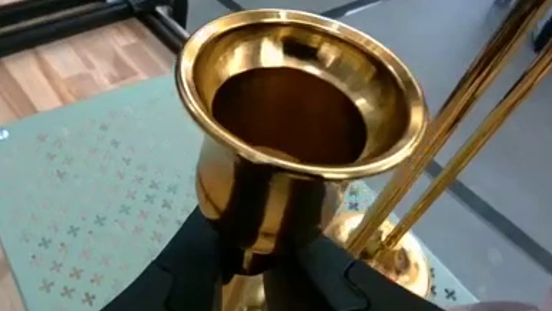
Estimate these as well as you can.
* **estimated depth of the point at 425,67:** 2.19 meters
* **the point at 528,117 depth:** 2.11 meters
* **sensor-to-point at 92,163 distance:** 0.27 meters
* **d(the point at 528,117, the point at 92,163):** 2.17 meters
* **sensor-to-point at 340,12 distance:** 2.36 meters
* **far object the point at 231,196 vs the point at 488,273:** the point at 488,273
